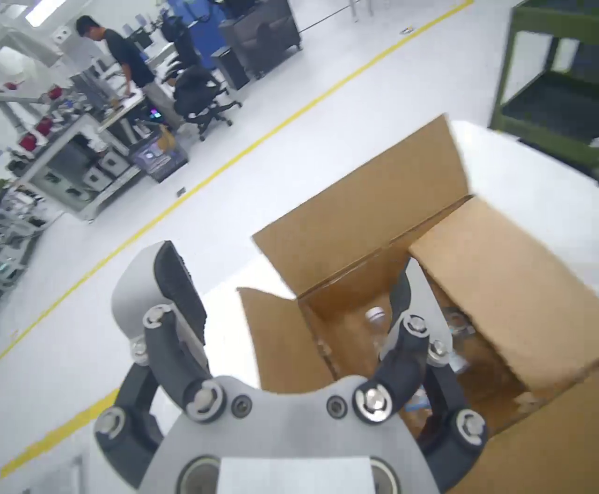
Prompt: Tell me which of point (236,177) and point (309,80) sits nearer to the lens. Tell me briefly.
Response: Going with point (236,177).

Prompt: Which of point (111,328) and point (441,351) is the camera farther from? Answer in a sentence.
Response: Point (111,328) is the more distant one.

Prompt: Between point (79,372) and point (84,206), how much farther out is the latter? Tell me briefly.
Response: 3.7 feet farther.

